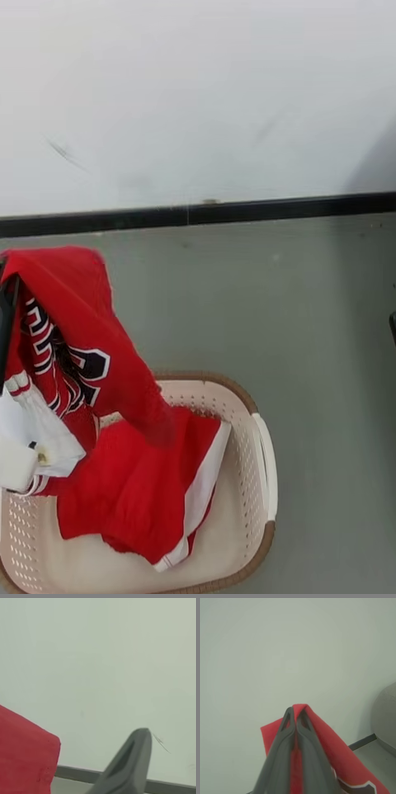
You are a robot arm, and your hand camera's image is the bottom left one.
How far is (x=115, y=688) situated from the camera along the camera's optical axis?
0.701 meters

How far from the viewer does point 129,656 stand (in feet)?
2.088

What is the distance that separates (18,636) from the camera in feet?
2.621

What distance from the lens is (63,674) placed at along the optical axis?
77.3 centimetres

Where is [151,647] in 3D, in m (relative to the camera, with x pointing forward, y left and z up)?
(0.595, -0.101, 0.094)

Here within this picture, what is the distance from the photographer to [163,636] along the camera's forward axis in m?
0.569

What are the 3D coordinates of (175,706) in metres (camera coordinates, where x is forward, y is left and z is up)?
(0.626, -0.157, -0.018)

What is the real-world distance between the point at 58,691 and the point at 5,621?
0.619 feet

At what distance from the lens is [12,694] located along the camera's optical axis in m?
0.920

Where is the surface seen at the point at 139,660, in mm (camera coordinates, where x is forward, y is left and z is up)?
(626, -82, 72)

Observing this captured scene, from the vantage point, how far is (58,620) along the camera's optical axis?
70.4cm

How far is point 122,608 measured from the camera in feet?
1.959

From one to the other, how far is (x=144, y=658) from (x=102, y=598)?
0.131 meters

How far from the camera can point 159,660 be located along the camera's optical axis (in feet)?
1.965
